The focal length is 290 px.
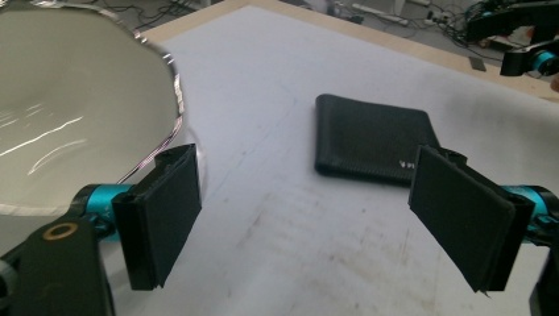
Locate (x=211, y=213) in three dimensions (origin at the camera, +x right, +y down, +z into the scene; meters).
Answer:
(-0.047, 0.038, 0.197)

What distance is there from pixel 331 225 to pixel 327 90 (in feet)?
0.589

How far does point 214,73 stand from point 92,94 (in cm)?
14.9

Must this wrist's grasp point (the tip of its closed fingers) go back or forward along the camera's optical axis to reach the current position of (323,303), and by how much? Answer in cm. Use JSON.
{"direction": "forward", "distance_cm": 5.1}

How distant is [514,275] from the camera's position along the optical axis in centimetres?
19.1

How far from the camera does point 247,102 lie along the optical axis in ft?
0.960

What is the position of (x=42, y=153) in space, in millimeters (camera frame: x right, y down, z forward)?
(-172, -3, 206)

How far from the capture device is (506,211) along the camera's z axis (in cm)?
6.5

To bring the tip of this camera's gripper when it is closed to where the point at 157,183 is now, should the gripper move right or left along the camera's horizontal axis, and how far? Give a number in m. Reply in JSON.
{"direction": "left", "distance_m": 0.042}

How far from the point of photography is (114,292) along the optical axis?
0.507 feet

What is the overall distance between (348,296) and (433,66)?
368 millimetres

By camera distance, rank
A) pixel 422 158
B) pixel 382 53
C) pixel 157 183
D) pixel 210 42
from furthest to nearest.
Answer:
pixel 382 53 → pixel 210 42 → pixel 422 158 → pixel 157 183

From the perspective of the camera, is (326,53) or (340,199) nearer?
(340,199)

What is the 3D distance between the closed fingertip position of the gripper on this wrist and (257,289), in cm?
8.9

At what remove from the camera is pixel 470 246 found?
76 millimetres

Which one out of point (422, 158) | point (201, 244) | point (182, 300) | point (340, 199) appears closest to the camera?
point (422, 158)

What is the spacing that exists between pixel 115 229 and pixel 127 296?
0.104m

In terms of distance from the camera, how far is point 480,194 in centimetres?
7.3

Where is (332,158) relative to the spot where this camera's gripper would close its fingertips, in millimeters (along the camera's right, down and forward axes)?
(32, -7, 113)

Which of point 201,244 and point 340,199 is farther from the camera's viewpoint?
point 340,199

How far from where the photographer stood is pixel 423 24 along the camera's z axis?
7.817ft

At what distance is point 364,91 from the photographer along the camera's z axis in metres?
0.337

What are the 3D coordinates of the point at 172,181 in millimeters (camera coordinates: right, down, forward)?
(-31, 7, 82)

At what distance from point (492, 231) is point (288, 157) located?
0.181 m

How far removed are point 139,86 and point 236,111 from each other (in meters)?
0.112

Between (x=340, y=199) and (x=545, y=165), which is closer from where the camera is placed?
(x=340, y=199)

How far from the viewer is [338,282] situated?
0.570 feet
